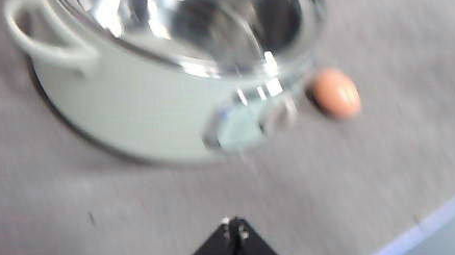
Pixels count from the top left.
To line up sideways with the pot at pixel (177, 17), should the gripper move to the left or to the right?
left
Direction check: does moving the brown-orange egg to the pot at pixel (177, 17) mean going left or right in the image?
left
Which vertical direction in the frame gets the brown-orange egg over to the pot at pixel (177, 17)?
up
